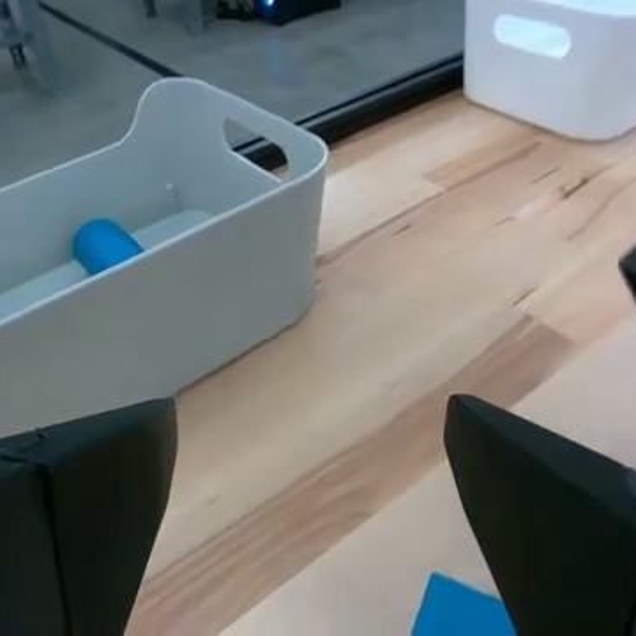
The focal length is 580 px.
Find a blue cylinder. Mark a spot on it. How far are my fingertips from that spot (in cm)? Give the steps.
Where the fingertips would meet: pixel (309, 424), depth ≈ 11.0 cm
Blue cylinder: pixel (106, 244), depth ≈ 31.2 cm
Forward = object depth - fingertip depth = 31.2 - 11.0 = 20.2 cm
Right of the fingertips ≈ -9.2 cm
Down from the fingertips ≈ -6.2 cm
Distance = √(forward² + right² + down²) = √(20.2² + (-9.2)² + (-6.2)²) = 23.0 cm
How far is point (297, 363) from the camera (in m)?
0.265
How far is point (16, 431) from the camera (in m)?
0.208
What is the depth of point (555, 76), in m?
0.372
